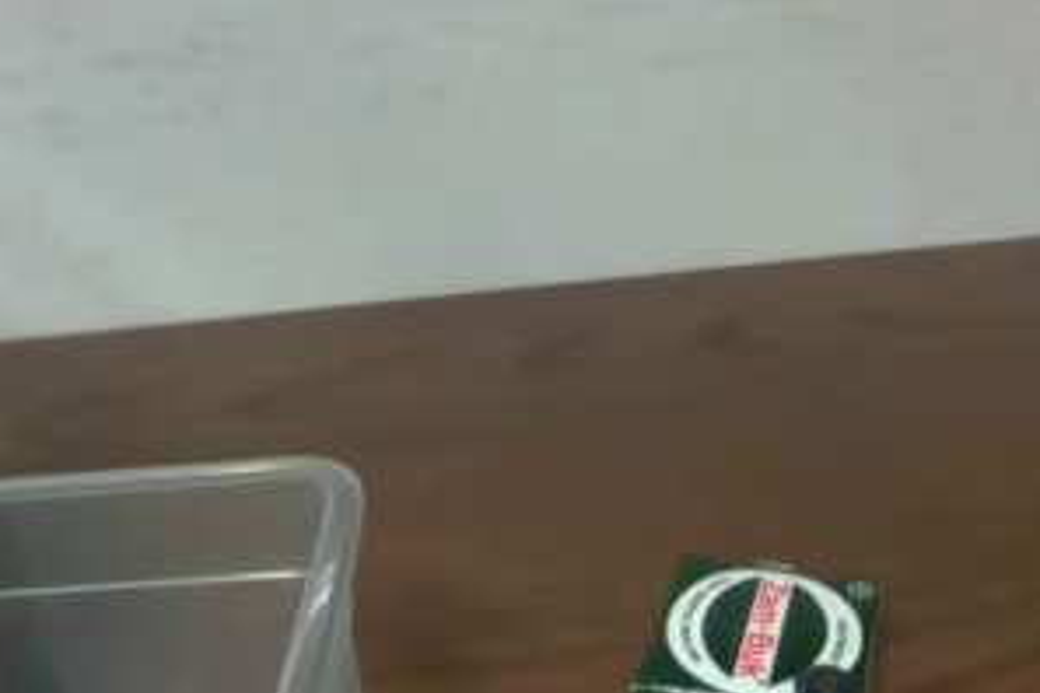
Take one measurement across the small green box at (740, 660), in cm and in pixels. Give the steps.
Physical size ≈ 5.8 cm
Endpoints: (657, 644), (866, 686)
Size in the image = √((866 − 657)² + (686 − 644)²) = 213 px
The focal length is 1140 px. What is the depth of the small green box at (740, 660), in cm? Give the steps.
Distance from the camera = focal length × physical size ÷ size in the image = 1140 × 5.8 ÷ 213 = 31.0 cm
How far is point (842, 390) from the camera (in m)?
0.486
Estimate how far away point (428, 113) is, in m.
0.563
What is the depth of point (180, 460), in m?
0.488
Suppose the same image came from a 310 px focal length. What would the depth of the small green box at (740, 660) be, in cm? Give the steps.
Distance from the camera = focal length × physical size ÷ size in the image = 310 × 5.8 ÷ 213 = 8.4 cm
